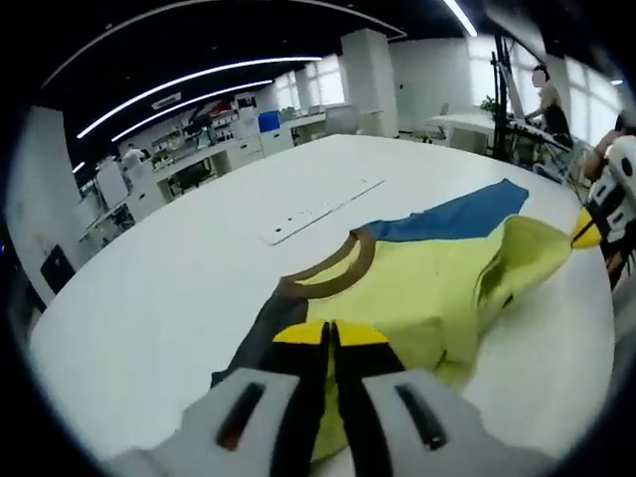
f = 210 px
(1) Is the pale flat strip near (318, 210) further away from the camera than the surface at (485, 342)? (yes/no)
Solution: Yes
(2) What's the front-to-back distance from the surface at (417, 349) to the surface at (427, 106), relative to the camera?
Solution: Around 364.5 cm, I think.
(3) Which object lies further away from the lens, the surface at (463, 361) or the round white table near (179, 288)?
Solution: The round white table near (179, 288), by depth.
